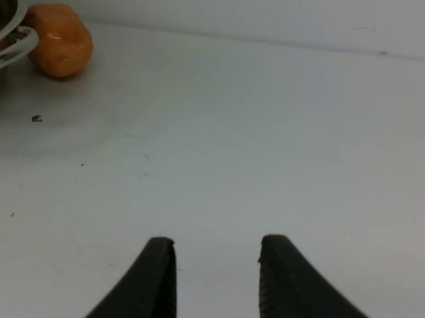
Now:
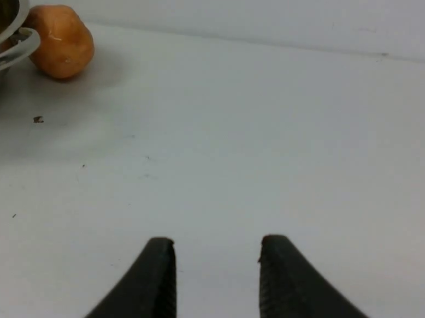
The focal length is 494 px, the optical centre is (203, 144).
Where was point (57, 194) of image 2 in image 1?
[55, 193]
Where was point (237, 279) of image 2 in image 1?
[235, 278]
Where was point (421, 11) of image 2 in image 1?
[420, 10]
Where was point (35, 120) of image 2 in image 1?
[34, 119]
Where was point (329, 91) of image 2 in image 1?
[328, 90]
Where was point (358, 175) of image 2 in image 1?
[356, 174]
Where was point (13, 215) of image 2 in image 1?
[11, 214]
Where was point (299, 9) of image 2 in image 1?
[298, 7]
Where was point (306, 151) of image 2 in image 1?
[305, 150]
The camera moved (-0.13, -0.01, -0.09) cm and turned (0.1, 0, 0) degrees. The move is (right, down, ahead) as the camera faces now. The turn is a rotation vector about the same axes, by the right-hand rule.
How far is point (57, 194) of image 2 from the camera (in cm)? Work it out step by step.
Match in image 1: (55, 193)
Lens distortion: small
Corrected for the turn = (55, 193) rotated by (-0.1, 0, 0) degrees = (55, 194)
Shift in x = 55 - 57 = -2 px, too small to triangulate
Depth by eye ≈ 34.9 cm
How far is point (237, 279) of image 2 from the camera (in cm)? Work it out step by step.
Match in image 1: (235, 278)
Lens distortion: small
Corrected for the turn = (235, 278) rotated by (-0.1, 0, 0) degrees = (235, 279)
Shift in x = 235 - 237 = -2 px, too small to triangulate
Depth by eye ≈ 30.3 cm
